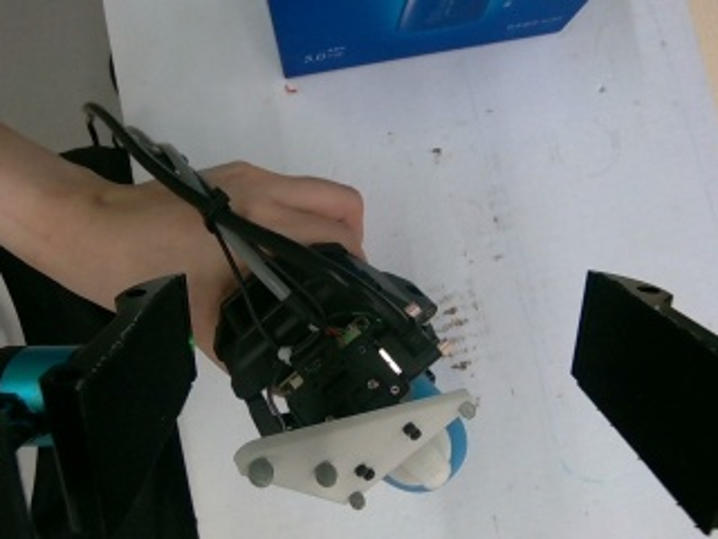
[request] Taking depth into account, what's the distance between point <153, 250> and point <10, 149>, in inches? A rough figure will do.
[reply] Straight line: 3 in.
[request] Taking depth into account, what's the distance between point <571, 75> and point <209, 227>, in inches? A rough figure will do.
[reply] Straight line: 15 in.
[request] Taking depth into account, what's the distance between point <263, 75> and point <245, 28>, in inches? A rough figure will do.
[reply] Straight line: 2 in.
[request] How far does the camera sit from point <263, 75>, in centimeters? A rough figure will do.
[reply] Looks like 42 cm.
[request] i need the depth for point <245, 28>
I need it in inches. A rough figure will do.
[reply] 16 in.
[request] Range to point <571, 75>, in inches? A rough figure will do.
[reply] Around 17 in.
